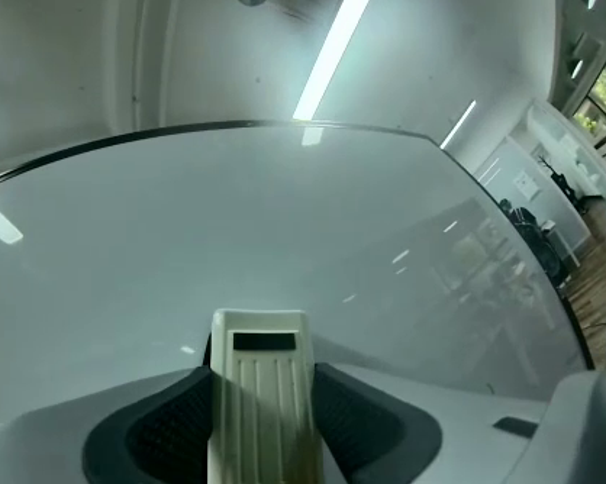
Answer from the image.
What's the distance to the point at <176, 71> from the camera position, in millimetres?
Its depth is about 1391 mm.
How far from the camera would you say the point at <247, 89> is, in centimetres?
Approximately 198.6 cm.
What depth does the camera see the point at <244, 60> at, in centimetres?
Roughly 172.8 cm from the viewpoint.
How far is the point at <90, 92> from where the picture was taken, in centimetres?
I'd estimate 101.0 cm.
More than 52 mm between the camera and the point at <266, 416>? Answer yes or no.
Yes.
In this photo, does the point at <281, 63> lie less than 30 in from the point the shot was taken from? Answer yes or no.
No.
